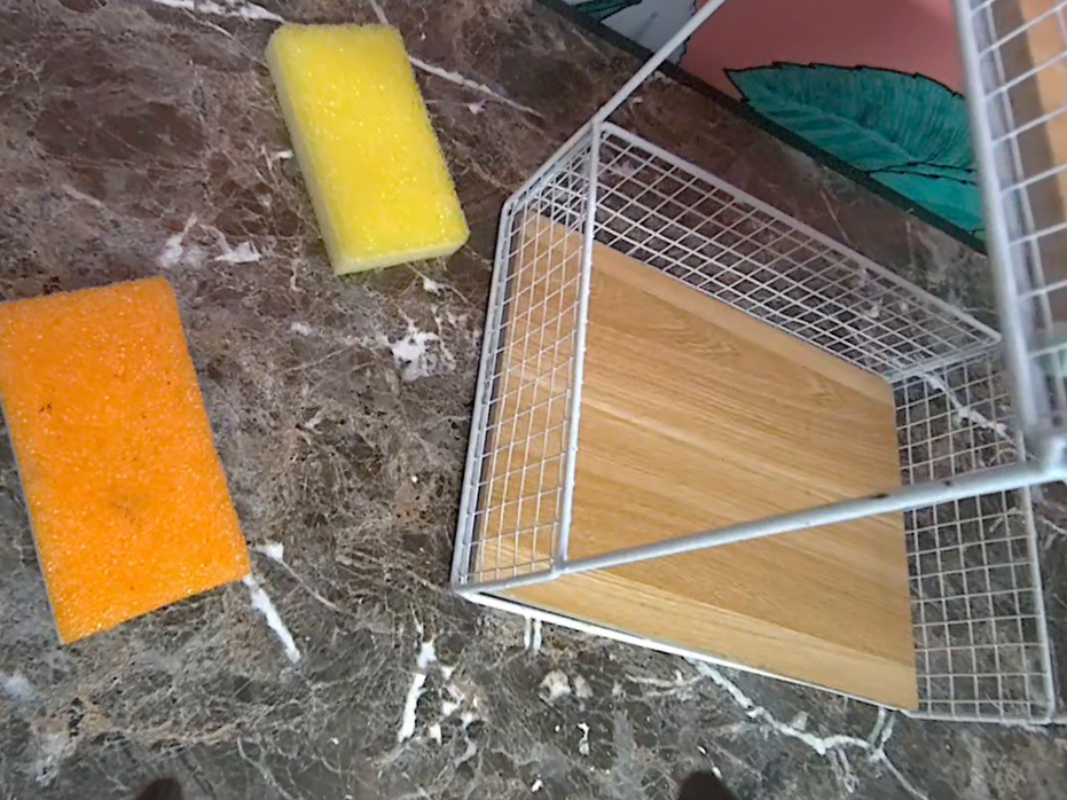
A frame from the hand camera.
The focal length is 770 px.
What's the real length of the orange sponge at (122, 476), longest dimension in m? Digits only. 0.115
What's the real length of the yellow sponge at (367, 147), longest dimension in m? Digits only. 0.117
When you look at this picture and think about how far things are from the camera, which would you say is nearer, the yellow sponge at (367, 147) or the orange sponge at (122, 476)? orange sponge
